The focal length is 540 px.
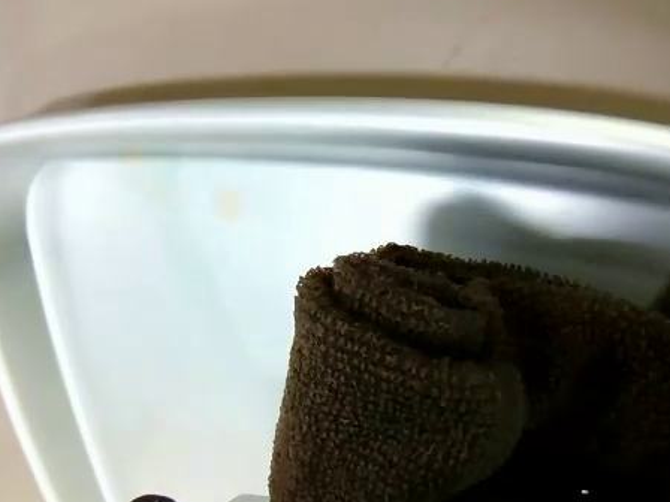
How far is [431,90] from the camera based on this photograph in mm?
112

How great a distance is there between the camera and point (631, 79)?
93mm

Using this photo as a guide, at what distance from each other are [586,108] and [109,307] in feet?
0.529

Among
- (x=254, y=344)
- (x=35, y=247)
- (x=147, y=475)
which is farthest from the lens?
(x=147, y=475)

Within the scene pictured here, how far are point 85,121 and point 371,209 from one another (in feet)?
0.247

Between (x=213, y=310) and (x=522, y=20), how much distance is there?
11.5cm

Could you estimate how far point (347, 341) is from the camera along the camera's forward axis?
7.9 cm

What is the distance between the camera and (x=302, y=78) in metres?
0.124

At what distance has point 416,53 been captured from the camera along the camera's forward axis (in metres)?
0.111

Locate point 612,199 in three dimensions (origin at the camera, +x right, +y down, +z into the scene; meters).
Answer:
(0.056, -0.011, 0.100)

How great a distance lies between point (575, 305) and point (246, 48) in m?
0.096

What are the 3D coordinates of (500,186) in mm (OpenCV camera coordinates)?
(34, -14, 111)

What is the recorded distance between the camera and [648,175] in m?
0.091

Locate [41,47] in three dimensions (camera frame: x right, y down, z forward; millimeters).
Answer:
(-99, -72, 160)

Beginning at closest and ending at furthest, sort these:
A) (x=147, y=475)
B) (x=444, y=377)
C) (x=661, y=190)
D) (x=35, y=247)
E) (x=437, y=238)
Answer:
(x=444, y=377)
(x=661, y=190)
(x=437, y=238)
(x=35, y=247)
(x=147, y=475)

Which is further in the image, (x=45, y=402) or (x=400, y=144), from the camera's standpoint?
(x=45, y=402)

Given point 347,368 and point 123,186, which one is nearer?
point 347,368

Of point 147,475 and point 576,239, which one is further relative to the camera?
point 147,475

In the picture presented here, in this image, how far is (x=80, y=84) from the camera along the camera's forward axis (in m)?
0.157

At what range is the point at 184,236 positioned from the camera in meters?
0.155

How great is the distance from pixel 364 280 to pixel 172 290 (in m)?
0.097

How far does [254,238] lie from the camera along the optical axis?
0.144m

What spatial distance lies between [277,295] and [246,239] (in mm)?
17
